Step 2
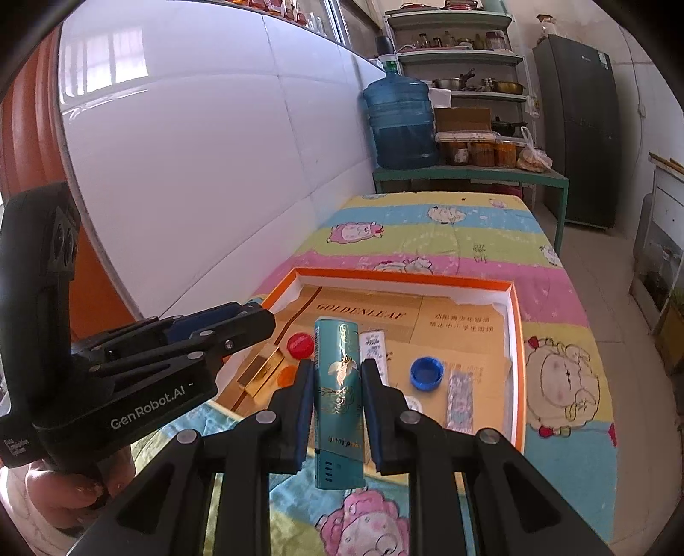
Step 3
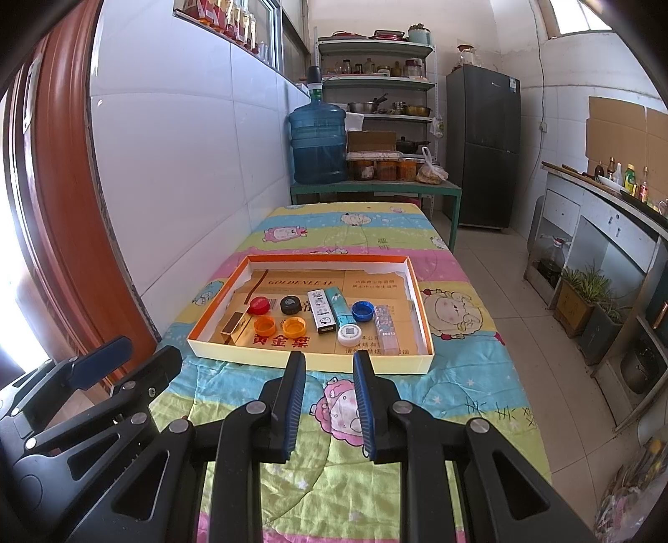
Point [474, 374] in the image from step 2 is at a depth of 21.5 cm.
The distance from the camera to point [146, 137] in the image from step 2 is 21.2 cm.
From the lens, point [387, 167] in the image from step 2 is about 97.5 cm away.
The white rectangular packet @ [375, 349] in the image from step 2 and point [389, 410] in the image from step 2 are 16.8 cm apart.
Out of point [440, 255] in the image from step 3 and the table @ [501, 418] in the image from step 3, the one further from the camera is point [440, 255] in the image from step 3.
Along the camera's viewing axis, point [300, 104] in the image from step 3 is 122.2 cm out.
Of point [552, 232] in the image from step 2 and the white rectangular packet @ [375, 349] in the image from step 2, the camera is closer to the white rectangular packet @ [375, 349] in the image from step 2.
